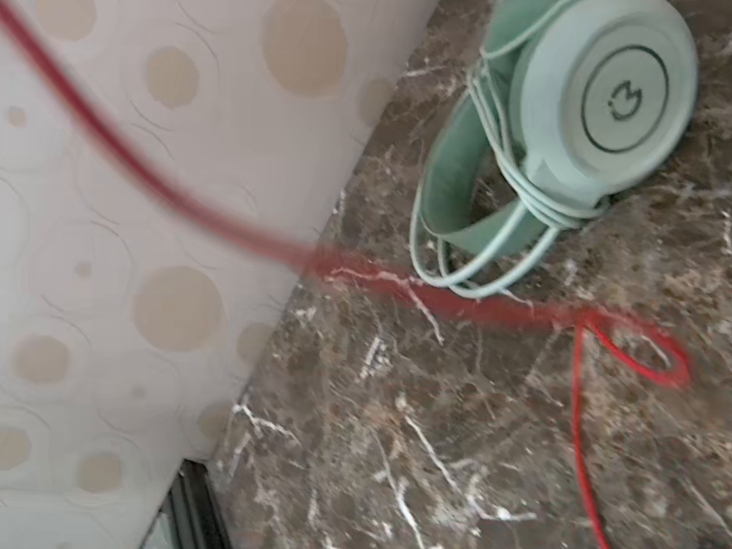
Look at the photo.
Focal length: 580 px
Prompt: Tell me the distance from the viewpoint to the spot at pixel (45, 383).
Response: approximately 0.694 m

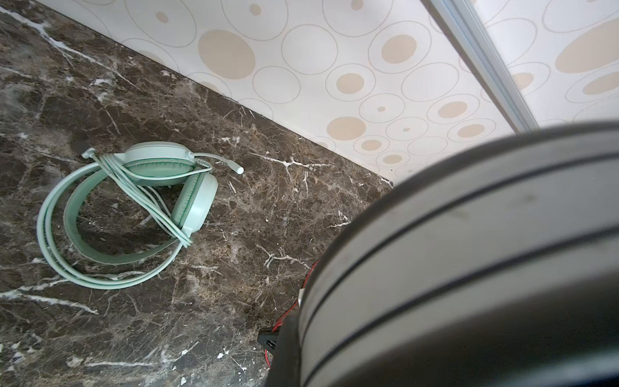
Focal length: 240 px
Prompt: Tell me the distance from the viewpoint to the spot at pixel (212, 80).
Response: approximately 0.510 m

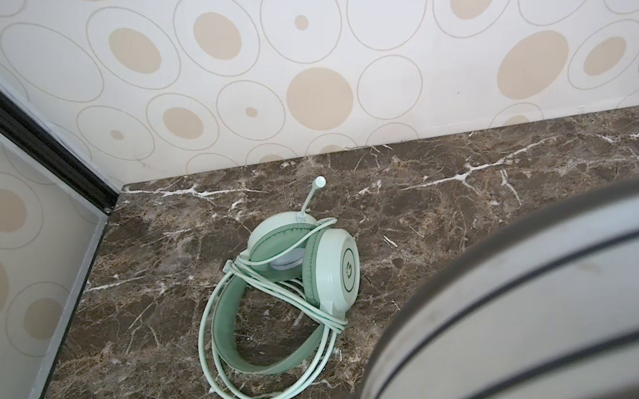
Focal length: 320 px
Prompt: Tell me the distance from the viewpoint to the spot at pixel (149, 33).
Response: approximately 0.468 m

